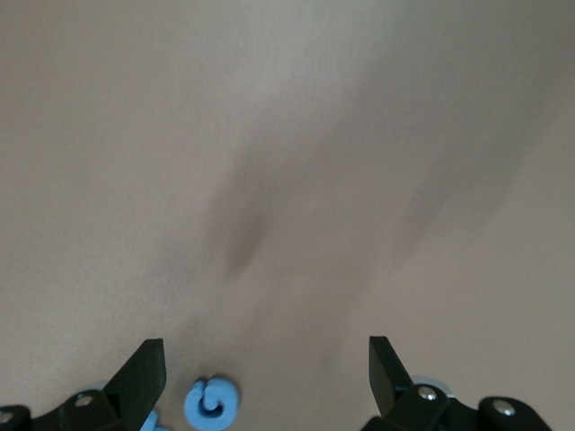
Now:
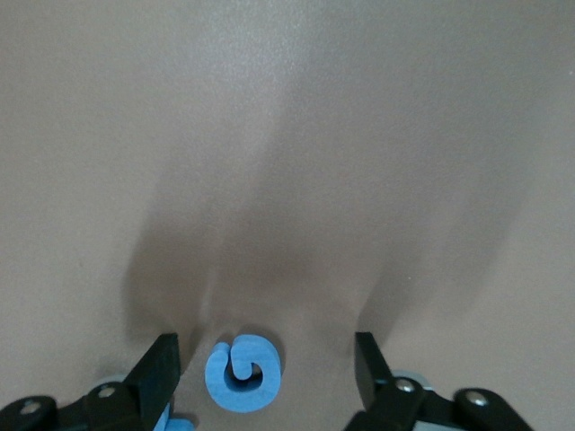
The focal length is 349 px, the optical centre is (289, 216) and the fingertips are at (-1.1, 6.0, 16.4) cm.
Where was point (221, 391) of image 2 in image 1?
[194, 416]
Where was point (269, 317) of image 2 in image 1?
[236, 369]
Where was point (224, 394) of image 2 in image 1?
[195, 418]
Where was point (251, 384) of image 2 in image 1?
[215, 414]
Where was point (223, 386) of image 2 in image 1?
[195, 412]
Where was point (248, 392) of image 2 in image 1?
[212, 419]
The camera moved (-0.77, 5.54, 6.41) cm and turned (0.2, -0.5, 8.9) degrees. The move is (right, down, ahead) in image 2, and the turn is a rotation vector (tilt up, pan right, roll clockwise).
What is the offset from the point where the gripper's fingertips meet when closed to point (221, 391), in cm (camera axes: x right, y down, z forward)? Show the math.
Same point in image 1: (194, 416)
Lens distortion: small
Without the rotation = (194, 416) rotated by (-0.2, 0.5, -8.9) degrees = (229, 429)
Parallax in y = 429 - 391 = 38 px
Pixels from centre = 429 - 216 = 213 px
Depth = (focal length * move down - pixels from centre * move ahead) / parallax = (349 * 5.54 - 213 * 6.41) / 38 = (1933.46 - 1365.33) / 38 = 568.13 / 38 = 15.0 cm
Right of the camera = (x - centre x) * depth / focal length = (221 - 289) * 15.0 / 349 = -2.9 cm
Down from the camera = (y - centre y) * depth / focal length = (391 - 216) * 15.0 / 349 = 7.5 cm
Offset = (right, down, depth) - fingertips = (-2.9, 7.5, 15.0) - (-1.1, 6.0, 16.4) = (-1.8, 1.5, -1.4) cm
Is that point where the fingertips would close? maybe
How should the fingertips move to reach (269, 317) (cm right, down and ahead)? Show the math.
Same point in image 1: (236, 369)
Lens distortion: small
Without the rotation = (236, 369) rotated by (-0.2, 0.5, -8.9) degrees = (263, 376)
Parallax in y = 376 - 317 = 59 px
Pixels from centre = 376 - 216 = 160 px
Depth = (focal length * move down - pixels from centre * move ahead) / parallax = (349 * 5.54 - 160 * 6.41) / 59 = (1933.46 - 1025.6) / 59 = 907.86 / 59 = 15.4 cm
Right of the camera = (x - centre x) * depth / focal length = (269 - 289) * 15.4 / 349 = -0.9 cm
Down from the camera = (y - centre y) * depth / focal length = (317 - 216) * 15.4 / 349 = 4.5 cm
Offset = (right, down, depth) - fingertips = (-0.9, 4.5, 15.4) - (-1.1, 6.0, 16.4) = (0.2, -1.5, -1.0) cm
Is that point where the fingertips would close? maybe
